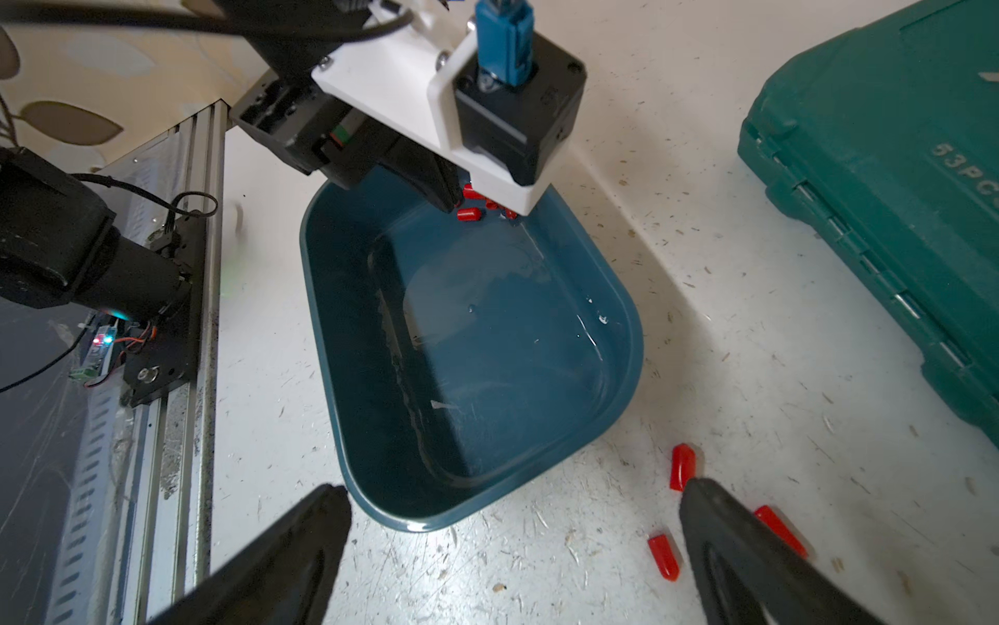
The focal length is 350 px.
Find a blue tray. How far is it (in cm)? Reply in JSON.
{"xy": [476, 324], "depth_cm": 25.8}
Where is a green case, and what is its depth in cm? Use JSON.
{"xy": [869, 139], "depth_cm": 18.1}
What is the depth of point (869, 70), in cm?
19.4
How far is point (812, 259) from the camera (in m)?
0.22
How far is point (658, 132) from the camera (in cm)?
28.3
